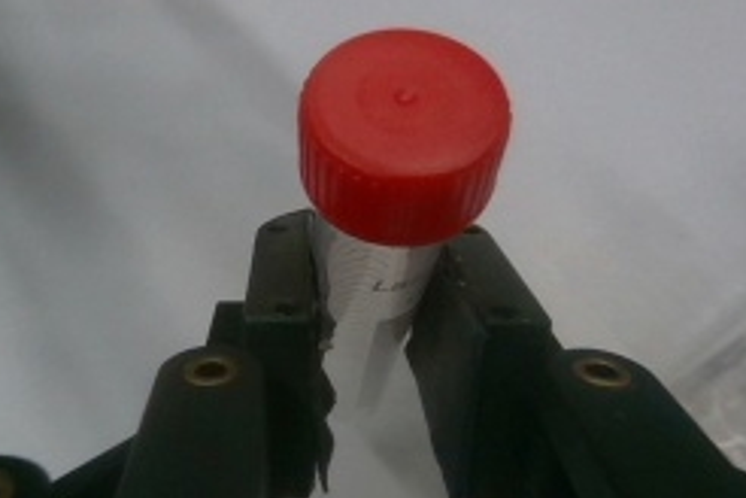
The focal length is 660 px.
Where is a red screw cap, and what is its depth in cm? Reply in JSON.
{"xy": [404, 104], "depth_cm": 5.4}
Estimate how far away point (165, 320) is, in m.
0.206
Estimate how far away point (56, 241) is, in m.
0.221
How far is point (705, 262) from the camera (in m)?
0.220
